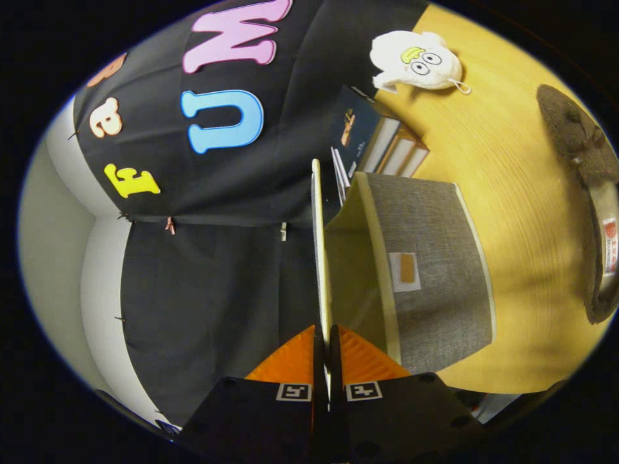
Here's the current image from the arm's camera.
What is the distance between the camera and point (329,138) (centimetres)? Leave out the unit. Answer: 75.7
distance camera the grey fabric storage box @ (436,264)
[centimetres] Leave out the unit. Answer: 18.6
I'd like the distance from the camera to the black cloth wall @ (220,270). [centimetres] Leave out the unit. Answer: 104.0
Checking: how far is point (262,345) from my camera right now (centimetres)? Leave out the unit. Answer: 86.7
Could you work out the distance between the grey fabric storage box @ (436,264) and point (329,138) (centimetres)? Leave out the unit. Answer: 73.7
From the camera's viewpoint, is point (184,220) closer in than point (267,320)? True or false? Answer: False.
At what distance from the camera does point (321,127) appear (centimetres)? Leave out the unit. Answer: 71.2
